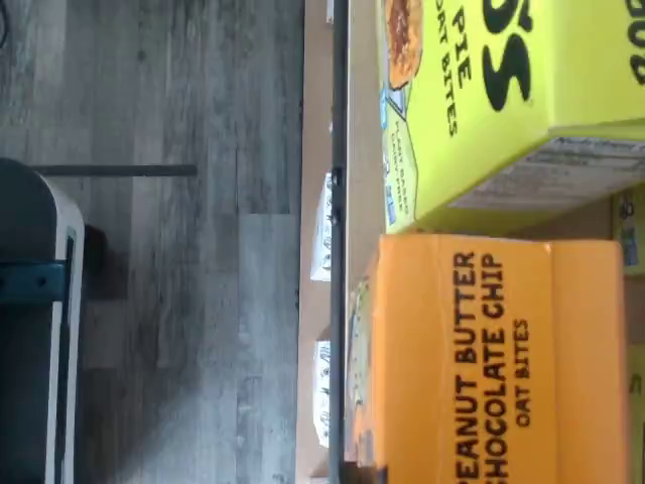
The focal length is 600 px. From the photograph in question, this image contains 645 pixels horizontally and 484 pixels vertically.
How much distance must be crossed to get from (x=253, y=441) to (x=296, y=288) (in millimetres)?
247

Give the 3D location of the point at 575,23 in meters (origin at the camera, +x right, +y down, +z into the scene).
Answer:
(0.053, -0.049, 0.131)

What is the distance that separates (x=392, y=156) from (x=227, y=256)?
76.7cm

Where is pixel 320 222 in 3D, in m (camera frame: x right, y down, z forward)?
(-0.013, -0.040, 0.788)

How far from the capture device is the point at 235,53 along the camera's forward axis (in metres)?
1.047

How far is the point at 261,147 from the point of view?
3.367 feet

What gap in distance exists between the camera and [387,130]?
26.1 centimetres

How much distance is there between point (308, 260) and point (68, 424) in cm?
39.9

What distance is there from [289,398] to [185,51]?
606mm

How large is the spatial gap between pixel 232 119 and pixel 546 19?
3.077ft

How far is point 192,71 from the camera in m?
1.036

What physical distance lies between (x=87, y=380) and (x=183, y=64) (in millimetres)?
541

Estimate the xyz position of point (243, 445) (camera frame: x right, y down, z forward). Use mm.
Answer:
(-137, 299, 950)

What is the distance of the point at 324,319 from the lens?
915 mm

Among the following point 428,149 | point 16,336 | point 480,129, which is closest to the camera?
point 480,129

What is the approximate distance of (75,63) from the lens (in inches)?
40.37

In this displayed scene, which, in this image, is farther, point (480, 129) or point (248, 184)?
point (248, 184)

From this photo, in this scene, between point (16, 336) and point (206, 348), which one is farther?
point (206, 348)

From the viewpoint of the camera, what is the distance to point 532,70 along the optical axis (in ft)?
0.453

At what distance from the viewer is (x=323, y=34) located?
38.79 inches

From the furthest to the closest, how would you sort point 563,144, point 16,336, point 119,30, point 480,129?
point 119,30 → point 16,336 → point 480,129 → point 563,144

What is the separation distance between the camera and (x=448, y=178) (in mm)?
193

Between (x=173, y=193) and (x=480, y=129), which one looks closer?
(x=480, y=129)
